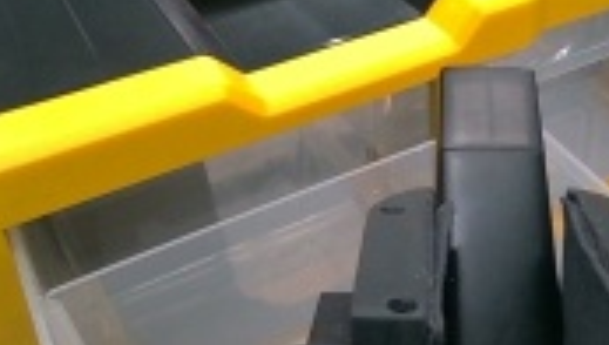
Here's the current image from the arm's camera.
- Quick one: depth of the small black block at (x=494, y=265) (centimetres)? Answer in JSON.
- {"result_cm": 11.3}
- In this picture, how far from the camera is the point at (x=184, y=227) (centimetres)? Answer in JSON.
- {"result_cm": 19.4}
- Q: distance between the point at (x=258, y=269) and the small black block at (x=494, y=265) (centimetres)? Answer in JSON.
- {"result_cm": 8.2}
- Which is the more distant of the point at (x=607, y=36) and the point at (x=128, y=332)? Answer in JSON.
- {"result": "point at (x=607, y=36)"}
